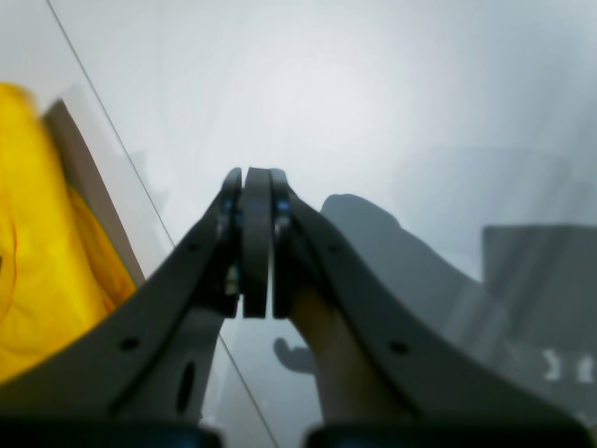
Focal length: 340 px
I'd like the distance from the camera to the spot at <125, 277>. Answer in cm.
21.1 cm

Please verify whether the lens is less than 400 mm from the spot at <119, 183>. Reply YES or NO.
YES

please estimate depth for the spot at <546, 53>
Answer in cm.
13.2 cm

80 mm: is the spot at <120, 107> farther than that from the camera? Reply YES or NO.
YES

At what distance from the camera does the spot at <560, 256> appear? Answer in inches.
5.6 in

